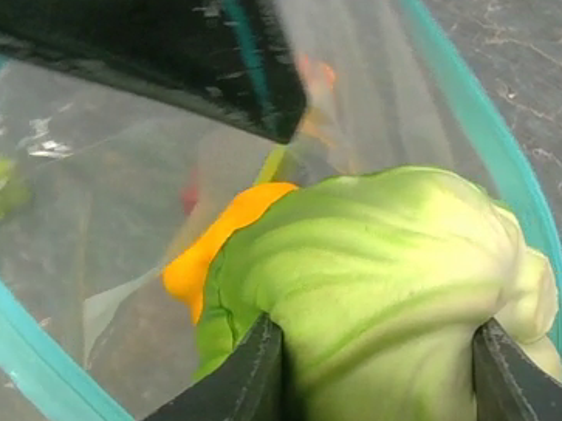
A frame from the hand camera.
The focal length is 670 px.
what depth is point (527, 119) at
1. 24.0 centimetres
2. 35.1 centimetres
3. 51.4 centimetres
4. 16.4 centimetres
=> 3.
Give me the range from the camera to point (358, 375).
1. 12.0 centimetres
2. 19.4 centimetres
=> 1.
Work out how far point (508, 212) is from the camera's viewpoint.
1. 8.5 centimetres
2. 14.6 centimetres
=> 2.
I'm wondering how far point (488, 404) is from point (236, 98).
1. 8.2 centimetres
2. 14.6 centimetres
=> 1.
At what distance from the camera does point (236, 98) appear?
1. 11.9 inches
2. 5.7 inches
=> 2.
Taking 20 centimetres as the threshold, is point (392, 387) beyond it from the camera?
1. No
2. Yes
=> 1.
